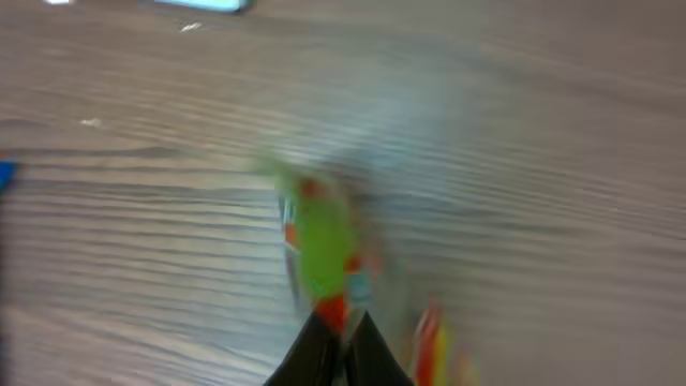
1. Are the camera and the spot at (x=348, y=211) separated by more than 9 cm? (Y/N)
Y
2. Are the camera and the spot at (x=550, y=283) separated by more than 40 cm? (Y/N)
N
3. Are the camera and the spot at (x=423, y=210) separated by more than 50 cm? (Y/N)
N
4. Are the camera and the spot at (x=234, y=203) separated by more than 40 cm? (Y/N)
N
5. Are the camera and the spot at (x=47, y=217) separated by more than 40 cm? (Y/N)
N
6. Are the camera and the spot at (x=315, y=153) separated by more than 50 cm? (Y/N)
N
